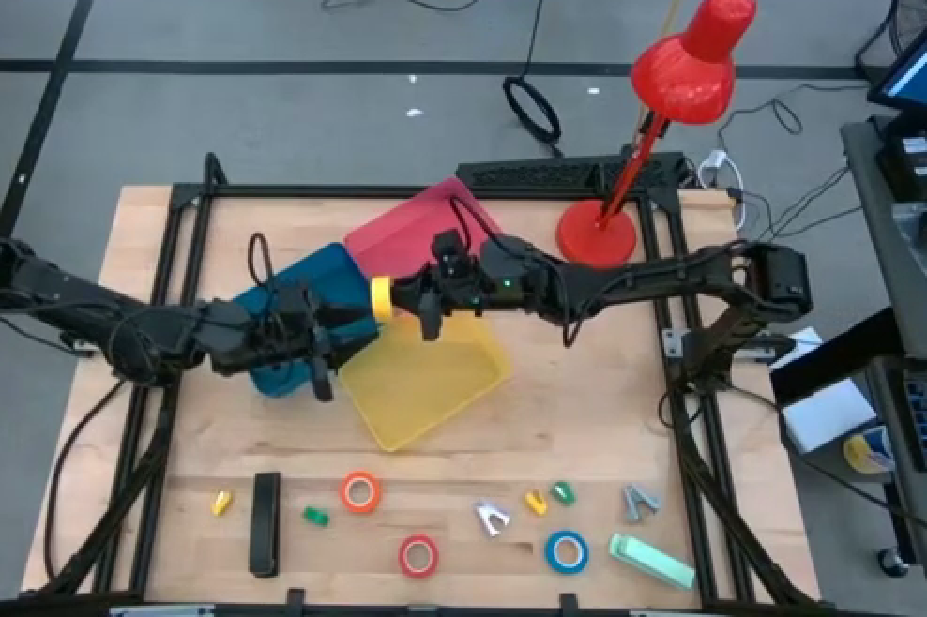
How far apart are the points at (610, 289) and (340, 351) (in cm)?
34.7
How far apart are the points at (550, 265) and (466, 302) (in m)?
0.124
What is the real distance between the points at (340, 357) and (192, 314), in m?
0.192
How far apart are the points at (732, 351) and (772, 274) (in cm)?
20.9
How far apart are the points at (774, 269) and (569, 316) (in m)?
0.235
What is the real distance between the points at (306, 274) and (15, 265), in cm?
35.3
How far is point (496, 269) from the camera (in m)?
0.704
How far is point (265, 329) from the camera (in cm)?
75.2
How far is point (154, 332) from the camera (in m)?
0.730
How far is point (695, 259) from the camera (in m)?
0.688
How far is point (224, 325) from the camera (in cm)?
67.2
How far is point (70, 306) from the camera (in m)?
0.695
